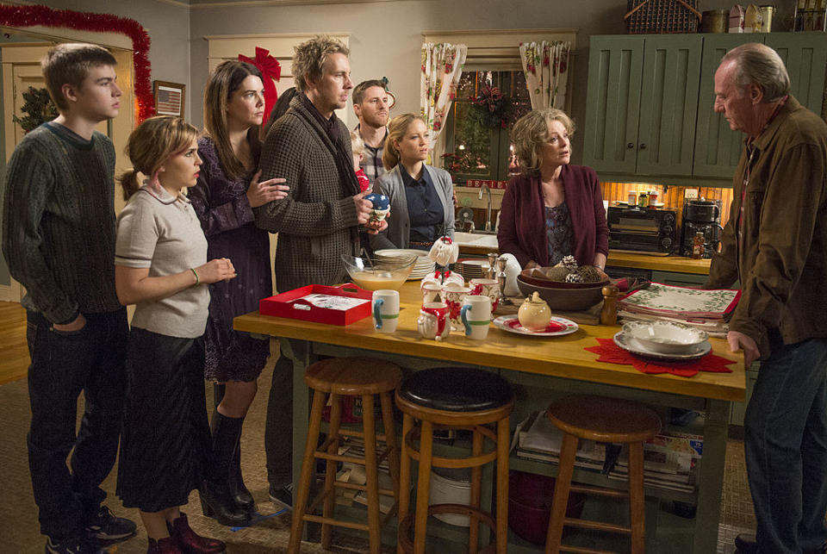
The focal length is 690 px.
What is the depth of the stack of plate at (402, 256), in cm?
303.7
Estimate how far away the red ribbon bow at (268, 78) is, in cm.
347.9
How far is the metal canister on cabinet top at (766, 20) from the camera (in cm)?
417.6
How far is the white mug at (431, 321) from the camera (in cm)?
220.5
